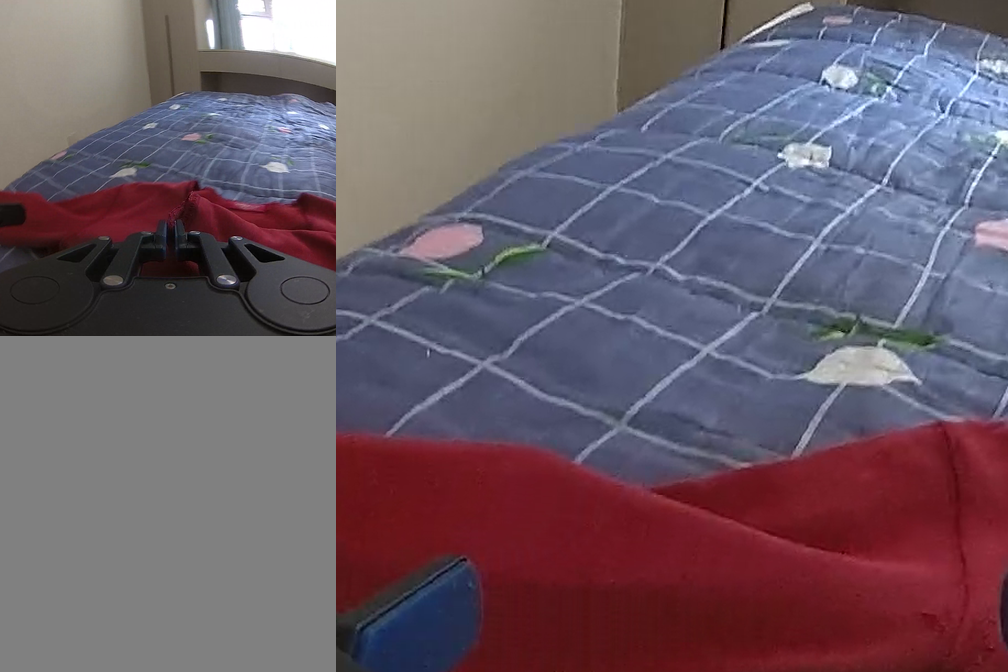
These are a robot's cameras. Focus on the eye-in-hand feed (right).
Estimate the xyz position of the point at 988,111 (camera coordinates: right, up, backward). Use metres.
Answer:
(0.317, 0.230, -0.760)

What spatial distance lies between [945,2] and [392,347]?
5.828 feet

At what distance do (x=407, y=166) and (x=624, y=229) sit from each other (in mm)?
1067

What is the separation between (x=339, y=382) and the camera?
342 millimetres

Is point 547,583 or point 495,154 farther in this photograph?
point 495,154

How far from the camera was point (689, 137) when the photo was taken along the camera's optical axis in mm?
618

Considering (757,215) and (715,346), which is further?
(757,215)

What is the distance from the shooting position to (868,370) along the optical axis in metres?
0.373

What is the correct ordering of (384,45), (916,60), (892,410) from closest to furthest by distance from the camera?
(892,410)
(916,60)
(384,45)

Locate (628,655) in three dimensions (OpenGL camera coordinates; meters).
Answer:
(-0.013, -0.088, -0.213)

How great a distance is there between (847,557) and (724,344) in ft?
0.531

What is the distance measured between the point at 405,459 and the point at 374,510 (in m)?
0.024

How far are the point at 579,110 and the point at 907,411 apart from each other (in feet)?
5.383

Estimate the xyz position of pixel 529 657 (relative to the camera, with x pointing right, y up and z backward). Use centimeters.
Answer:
(-4.1, -8.9, -21.3)

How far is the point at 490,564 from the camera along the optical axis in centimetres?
23.6

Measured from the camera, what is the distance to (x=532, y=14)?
62.37 inches

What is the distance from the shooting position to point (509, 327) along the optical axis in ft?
1.256

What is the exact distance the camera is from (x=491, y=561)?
0.237 m

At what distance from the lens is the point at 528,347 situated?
1.218 ft

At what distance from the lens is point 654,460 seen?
317 mm

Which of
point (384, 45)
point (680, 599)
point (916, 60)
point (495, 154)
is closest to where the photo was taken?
point (680, 599)

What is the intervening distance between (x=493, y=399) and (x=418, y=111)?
1.202 m

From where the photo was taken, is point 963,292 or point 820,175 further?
point 820,175
